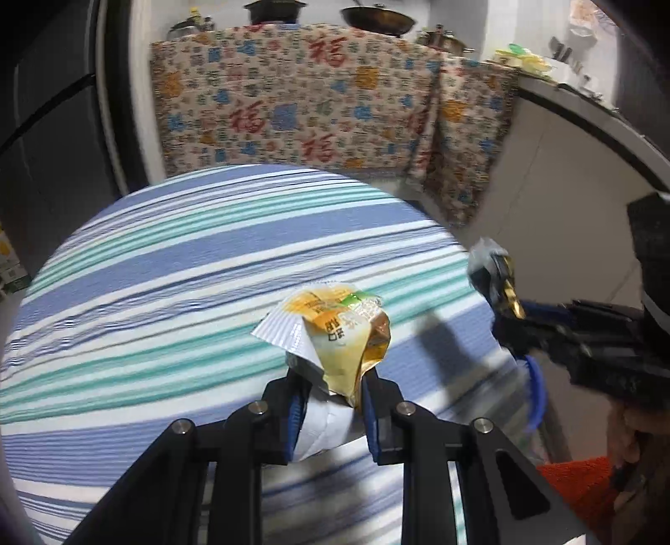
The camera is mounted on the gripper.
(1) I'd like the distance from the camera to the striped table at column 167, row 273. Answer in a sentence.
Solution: The distance from the camera to the striped table at column 167, row 273 is 22.3 cm.
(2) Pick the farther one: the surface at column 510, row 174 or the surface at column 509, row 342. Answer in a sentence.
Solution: As for the surface at column 510, row 174 and the surface at column 509, row 342, the farther away is the surface at column 510, row 174.
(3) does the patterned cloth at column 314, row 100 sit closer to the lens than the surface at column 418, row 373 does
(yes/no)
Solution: No
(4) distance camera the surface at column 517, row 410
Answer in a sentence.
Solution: From the viewpoint of this photo, the surface at column 517, row 410 is 15.6 cm away.
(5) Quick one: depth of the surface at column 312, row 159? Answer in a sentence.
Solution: The surface at column 312, row 159 has a depth from the camera of 80.4 cm.
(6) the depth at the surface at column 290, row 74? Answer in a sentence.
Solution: In this image, the depth of the surface at column 290, row 74 is roughly 55.3 cm.
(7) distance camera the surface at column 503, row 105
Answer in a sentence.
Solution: The depth at the surface at column 503, row 105 is 46.5 cm.
